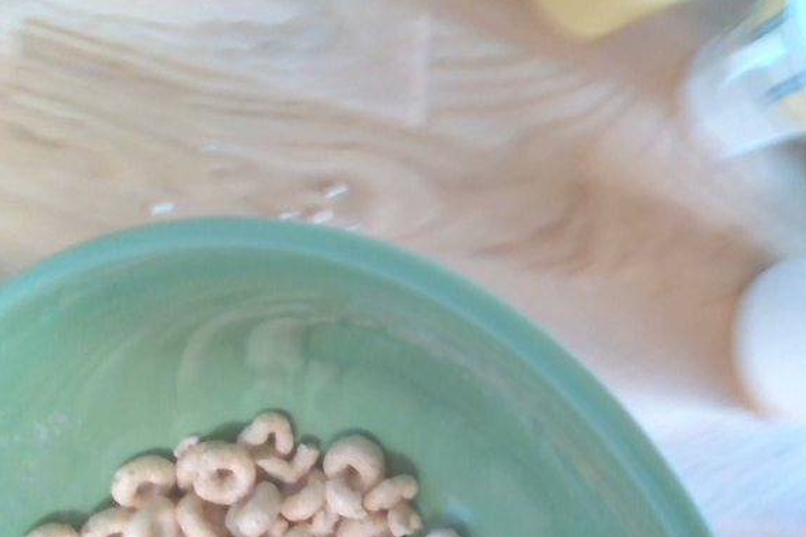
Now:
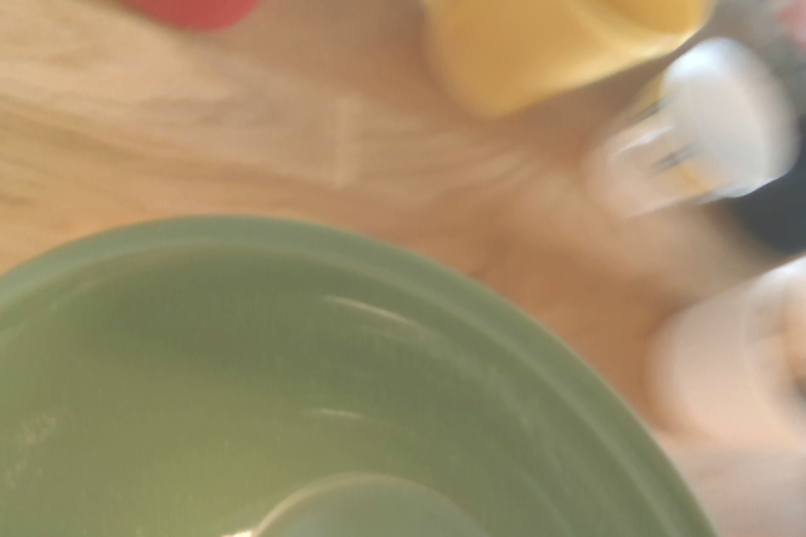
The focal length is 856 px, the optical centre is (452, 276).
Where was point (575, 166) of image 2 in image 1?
[669, 97]
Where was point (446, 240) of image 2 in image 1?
[531, 182]
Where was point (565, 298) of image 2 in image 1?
[660, 246]
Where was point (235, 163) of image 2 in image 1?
[300, 95]
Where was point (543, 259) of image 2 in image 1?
[635, 203]
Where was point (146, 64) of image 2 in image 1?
out of view
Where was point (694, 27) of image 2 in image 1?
out of view
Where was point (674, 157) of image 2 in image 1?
[797, 81]
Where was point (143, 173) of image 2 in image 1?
[200, 107]
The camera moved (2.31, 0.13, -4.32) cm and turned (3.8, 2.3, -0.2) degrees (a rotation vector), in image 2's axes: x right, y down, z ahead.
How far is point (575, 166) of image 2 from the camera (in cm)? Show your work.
In image 1: (669, 97)
Lens distortion: small
Corrected for the turn = (669, 97) rotated by (-3.8, -2.3, 0.2) degrees = (631, 158)
Disparity in x = 631 − 575 = 56 px
Pixels from centre = 631 − 452 = 179 px
Depth = (focal length × move right − pixels from centre × move ahead) / disparity = (856 × 2.31 − 179 × (-4.32)) / 56 = (1977.36 − (-773.28)) / 56 = 2750.64 / 56 = 49.1 cm
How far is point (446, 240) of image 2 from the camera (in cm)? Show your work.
In image 1: (531, 182)
Lens distortion: small
Corrected for the turn = (531, 182) rotated by (-3.8, -2.3, 0.2) degrees = (496, 240)
Disparity in x = 496 − 446 = 50 px
Pixels from centre = 496 − 452 = 44 px
Depth = (focal length × move right − pixels from centre × move ahead) / disparity = (856 × 2.31 − 44 × (-4.32)) / 50 = (1977.36 − (-190.08)) / 50 = 2167.44 / 50 = 43.3 cm
